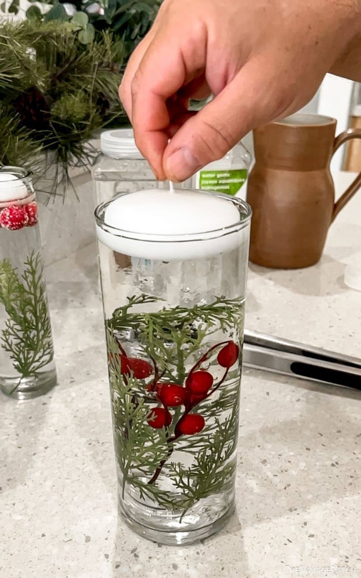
**is the red berry cluster at (178, 392) over 4 cm wide**
Yes

**Before I go further, how long is the white floating candle at (171, 225) in centimeters?**
8.6 cm

